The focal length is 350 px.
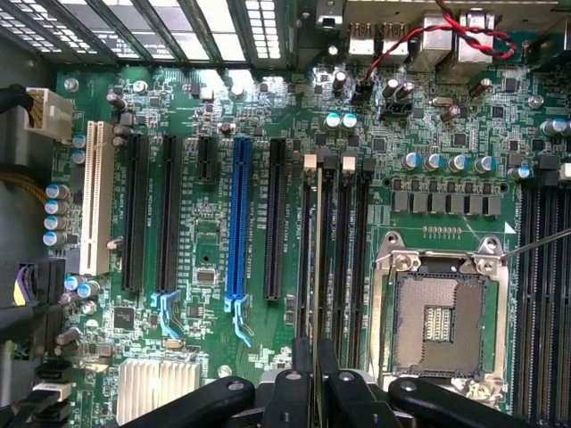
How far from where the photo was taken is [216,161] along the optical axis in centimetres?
20.4

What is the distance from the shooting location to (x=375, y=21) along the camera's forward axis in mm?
185

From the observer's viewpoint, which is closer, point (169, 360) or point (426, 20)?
point (426, 20)

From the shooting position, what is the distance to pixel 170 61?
203 millimetres

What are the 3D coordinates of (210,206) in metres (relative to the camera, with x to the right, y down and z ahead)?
(-0.044, -0.007, 0.206)

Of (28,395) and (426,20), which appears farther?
(28,395)

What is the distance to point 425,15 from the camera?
173 mm

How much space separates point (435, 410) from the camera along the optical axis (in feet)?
0.299

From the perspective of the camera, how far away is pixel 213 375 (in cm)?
20.5

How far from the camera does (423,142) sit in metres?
0.202

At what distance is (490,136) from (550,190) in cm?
4.3

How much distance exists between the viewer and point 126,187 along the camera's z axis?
0.652 feet

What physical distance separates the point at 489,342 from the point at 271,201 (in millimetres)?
149

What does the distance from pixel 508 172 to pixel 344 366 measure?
0.145 metres

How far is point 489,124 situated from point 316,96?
101mm

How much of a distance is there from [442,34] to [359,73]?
47mm

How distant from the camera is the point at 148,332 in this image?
0.207 metres

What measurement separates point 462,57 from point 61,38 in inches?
8.09

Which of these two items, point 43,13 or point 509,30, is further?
point 509,30

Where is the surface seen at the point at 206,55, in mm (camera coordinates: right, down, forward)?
(-44, -91, 195)

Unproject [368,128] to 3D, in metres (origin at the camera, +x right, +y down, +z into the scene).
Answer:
(0.049, -0.052, 0.203)
